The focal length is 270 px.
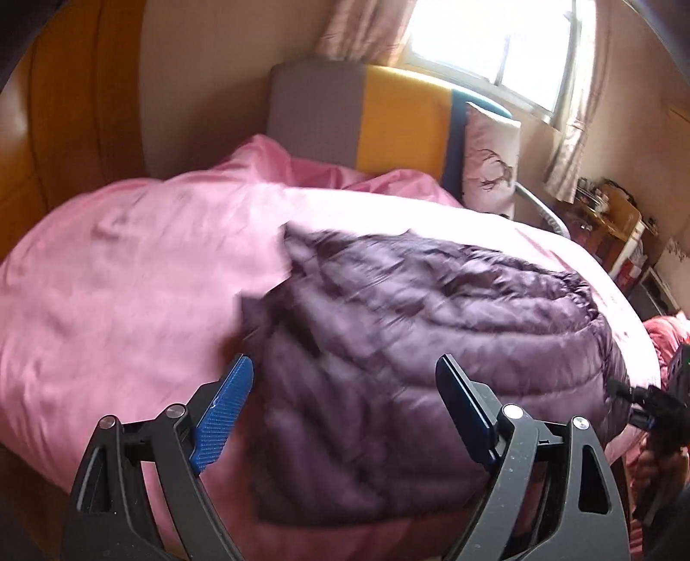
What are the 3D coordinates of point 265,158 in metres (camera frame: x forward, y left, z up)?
(0.830, 0.278, 0.456)

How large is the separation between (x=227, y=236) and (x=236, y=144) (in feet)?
3.50

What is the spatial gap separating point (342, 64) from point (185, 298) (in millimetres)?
1060

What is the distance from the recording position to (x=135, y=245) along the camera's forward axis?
0.32 m

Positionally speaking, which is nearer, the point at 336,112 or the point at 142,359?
the point at 142,359

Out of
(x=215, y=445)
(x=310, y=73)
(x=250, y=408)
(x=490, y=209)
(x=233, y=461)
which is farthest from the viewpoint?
(x=490, y=209)

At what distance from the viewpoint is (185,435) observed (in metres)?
0.06

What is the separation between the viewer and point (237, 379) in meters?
0.10

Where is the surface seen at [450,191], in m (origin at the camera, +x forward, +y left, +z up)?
(1.066, -0.467, 0.429)

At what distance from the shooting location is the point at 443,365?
10.6cm

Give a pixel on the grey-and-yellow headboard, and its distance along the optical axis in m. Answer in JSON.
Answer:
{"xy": [367, 121], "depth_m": 0.906}

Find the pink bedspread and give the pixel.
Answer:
[108, 281]

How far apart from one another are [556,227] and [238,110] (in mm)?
1517

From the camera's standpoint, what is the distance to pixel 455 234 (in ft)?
1.47

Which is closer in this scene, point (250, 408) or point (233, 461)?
point (233, 461)

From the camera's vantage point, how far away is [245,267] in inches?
12.34

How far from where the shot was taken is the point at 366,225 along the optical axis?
414mm

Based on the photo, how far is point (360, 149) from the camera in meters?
0.96

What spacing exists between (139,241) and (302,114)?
32.44 inches
